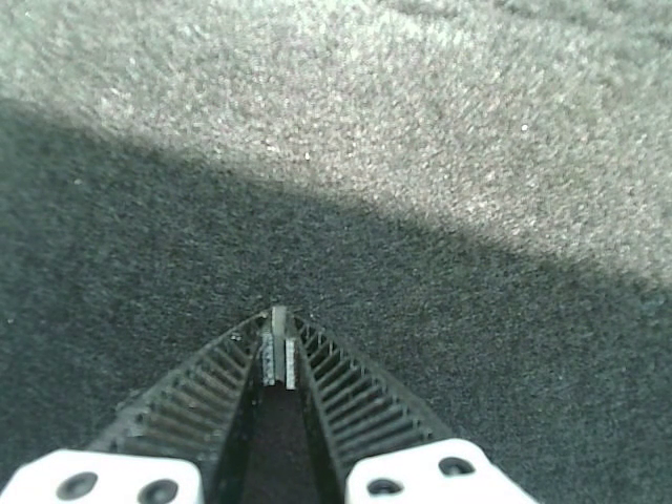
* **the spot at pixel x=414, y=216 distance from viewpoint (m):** 0.143
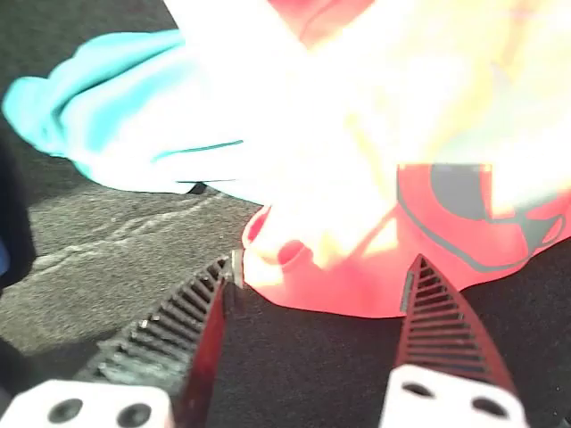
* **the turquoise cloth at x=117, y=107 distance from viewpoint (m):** 0.198
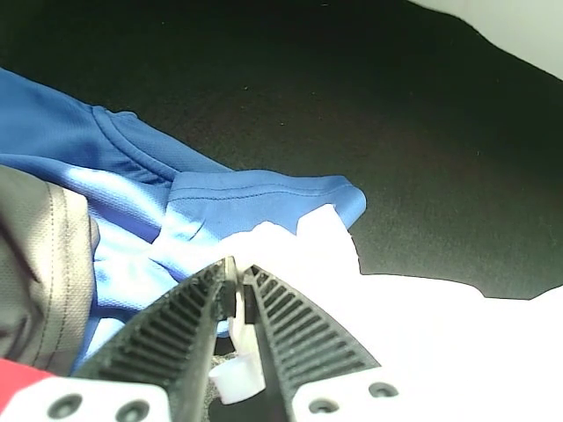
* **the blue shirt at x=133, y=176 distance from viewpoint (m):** 0.223
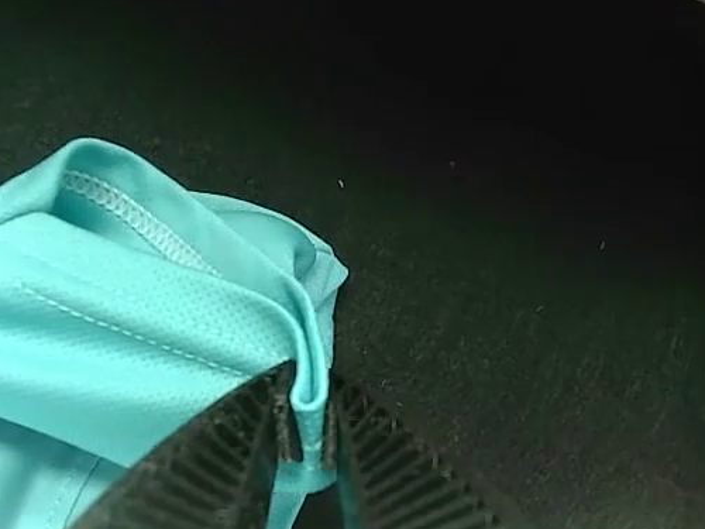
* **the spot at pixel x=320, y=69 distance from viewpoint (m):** 0.208
